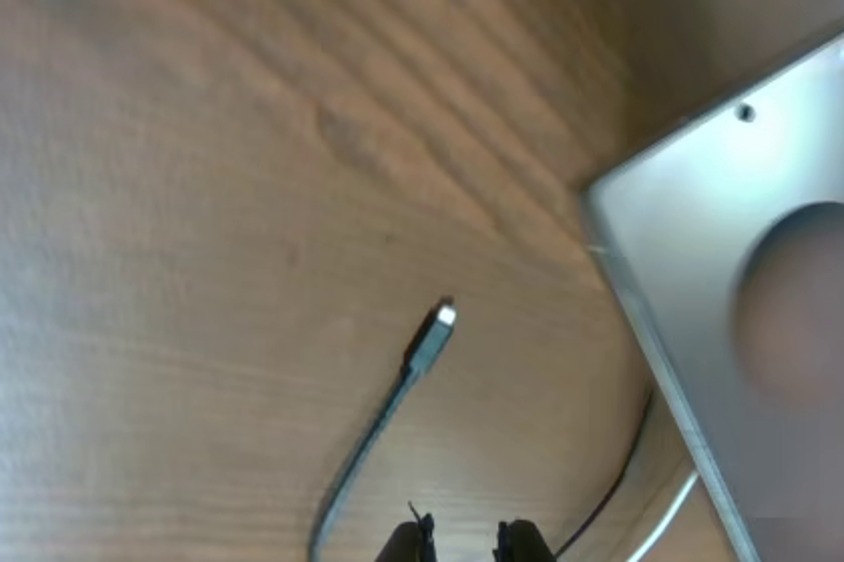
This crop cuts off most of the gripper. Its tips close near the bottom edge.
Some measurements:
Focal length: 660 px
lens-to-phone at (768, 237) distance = 137 mm
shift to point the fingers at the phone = right 67 mm / up 29 mm
